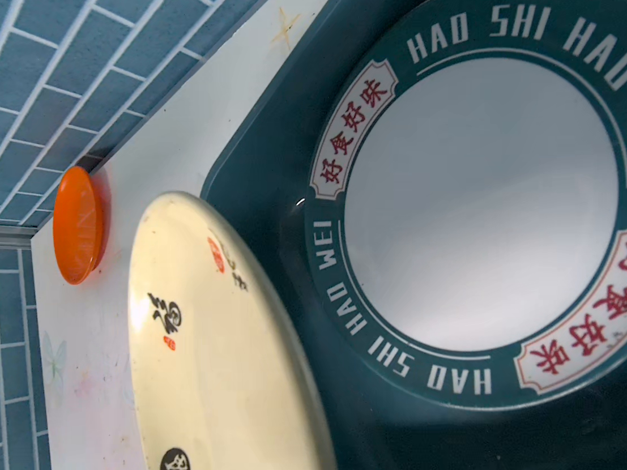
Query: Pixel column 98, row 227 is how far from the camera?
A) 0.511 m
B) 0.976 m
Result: A)
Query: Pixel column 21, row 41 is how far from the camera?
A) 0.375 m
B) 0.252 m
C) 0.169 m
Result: A)
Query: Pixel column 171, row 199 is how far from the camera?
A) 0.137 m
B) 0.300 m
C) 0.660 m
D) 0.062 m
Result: A)
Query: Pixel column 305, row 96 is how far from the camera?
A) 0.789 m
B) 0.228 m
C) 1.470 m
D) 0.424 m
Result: B)
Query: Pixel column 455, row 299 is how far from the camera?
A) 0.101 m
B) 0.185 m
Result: B)
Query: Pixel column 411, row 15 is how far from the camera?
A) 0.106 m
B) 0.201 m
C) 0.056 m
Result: B)
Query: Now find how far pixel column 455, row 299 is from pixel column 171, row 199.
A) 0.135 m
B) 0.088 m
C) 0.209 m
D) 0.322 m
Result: A)
